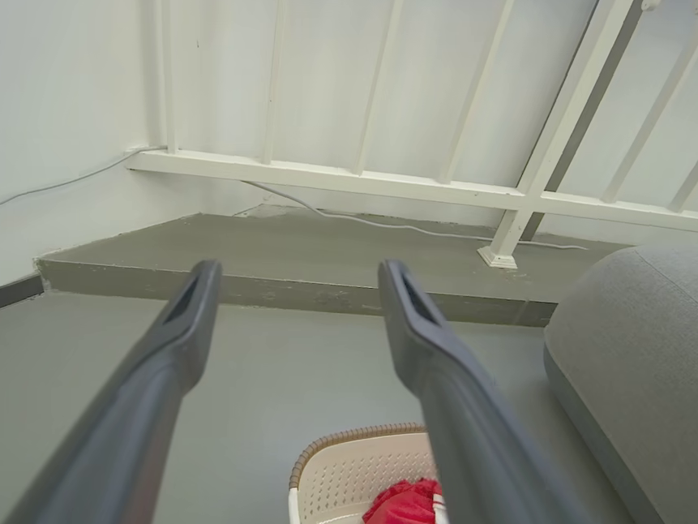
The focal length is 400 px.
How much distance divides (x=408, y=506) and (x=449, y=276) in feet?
1.75

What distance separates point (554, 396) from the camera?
79.2cm

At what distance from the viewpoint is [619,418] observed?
0.59 m

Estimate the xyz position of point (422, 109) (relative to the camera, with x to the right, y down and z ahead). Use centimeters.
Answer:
(17.7, -37.1, 98.8)

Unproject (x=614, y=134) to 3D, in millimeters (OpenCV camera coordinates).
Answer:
(660, -321, 1069)

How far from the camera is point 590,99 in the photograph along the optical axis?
1.03m

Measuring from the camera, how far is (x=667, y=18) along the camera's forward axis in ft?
2.99

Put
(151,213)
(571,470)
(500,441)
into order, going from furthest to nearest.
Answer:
(151,213), (571,470), (500,441)

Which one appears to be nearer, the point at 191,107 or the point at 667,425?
the point at 667,425

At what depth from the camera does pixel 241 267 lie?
2.598 ft

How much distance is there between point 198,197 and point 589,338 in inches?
32.13

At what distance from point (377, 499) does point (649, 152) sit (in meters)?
0.96

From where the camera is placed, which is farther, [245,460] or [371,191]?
[371,191]

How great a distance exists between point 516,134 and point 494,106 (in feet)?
0.34

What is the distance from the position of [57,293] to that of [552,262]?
115.7cm

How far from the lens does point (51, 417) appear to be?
51.8cm

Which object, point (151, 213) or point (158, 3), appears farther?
point (151, 213)

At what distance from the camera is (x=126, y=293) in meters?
0.74

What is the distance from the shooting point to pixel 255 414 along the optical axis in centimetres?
61.2

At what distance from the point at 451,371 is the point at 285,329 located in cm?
72.7

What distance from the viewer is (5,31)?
46.6 cm

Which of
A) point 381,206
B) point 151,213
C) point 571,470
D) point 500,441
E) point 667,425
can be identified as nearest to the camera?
point 500,441

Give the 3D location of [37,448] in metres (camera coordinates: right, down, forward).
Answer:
(-0.425, 0.259, 0.481)
